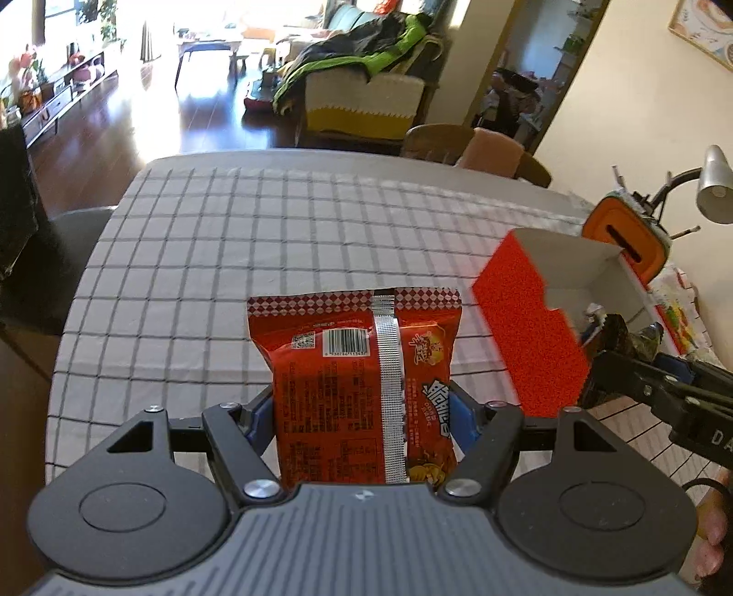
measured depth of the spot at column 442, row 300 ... 15 cm
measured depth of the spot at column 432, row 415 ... 13 cm
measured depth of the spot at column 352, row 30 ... 165 cm
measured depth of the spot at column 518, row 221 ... 59 cm
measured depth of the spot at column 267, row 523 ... 5 cm
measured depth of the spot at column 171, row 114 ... 212 cm
